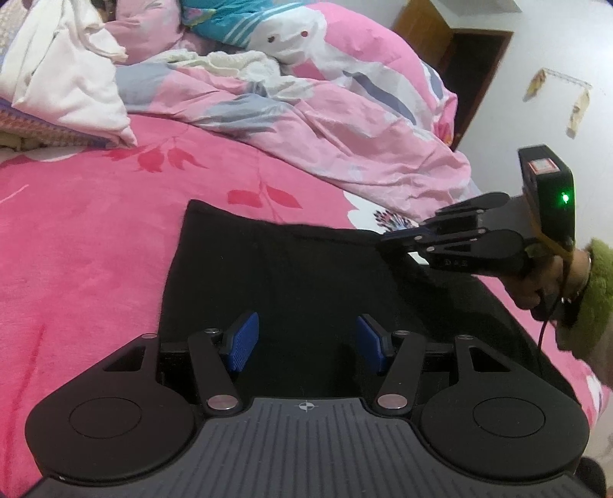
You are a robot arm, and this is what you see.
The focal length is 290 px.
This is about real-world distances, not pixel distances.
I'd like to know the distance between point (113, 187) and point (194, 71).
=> 17.7 inches.
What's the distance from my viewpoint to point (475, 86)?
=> 70.9 inches.
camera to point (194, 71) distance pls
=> 20.0 inches.
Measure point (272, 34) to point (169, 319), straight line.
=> 30.4 inches.
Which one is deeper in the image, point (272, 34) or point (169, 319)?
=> Point (272, 34).
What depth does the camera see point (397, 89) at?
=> 27.3 inches.
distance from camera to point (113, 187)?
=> 8.7 inches.
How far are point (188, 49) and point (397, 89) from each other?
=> 24.1 inches.
